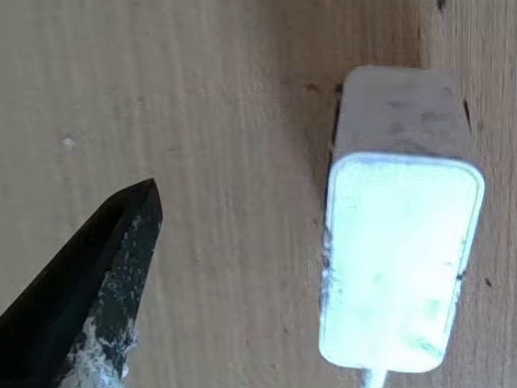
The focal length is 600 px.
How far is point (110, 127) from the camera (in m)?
0.17
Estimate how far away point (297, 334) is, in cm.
18.4
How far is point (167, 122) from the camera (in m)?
0.17
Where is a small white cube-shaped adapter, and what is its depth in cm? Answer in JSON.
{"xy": [404, 193], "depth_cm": 10.2}
